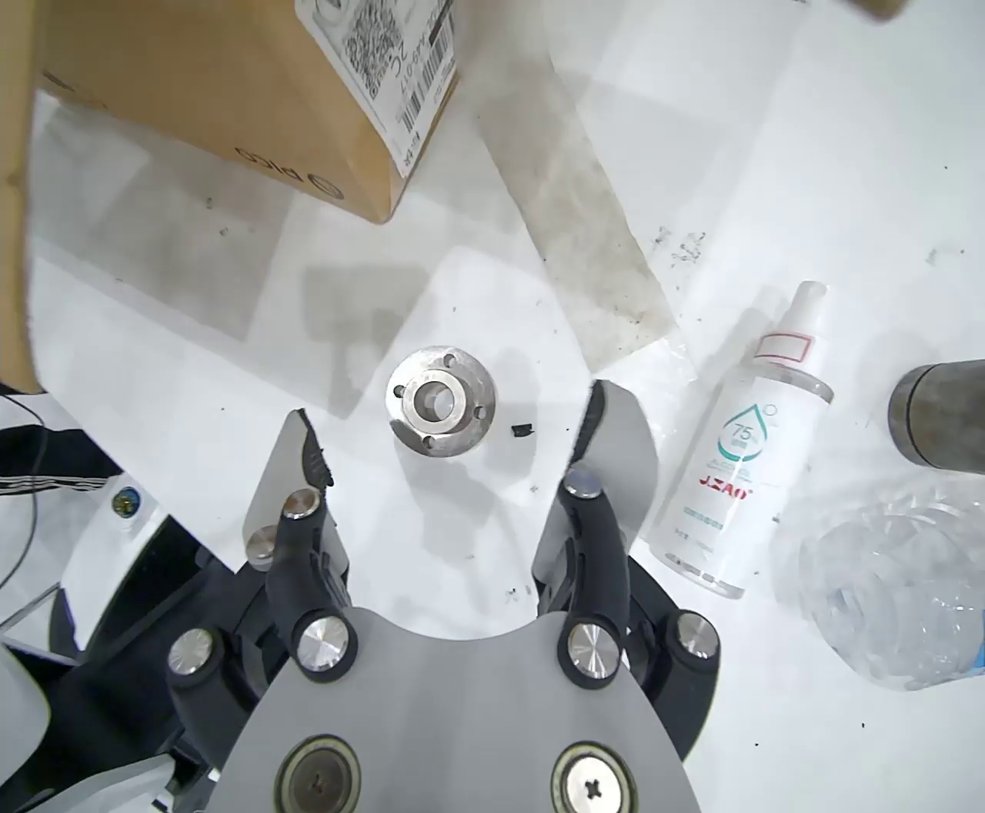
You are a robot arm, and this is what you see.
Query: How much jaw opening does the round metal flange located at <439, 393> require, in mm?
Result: It measures about 55 mm.
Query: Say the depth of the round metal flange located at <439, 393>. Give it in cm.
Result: About 18.7 cm from the camera.
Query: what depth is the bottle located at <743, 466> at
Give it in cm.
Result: It's 14.5 cm away.
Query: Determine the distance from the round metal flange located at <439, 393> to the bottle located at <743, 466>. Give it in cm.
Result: 13.8 cm or so.
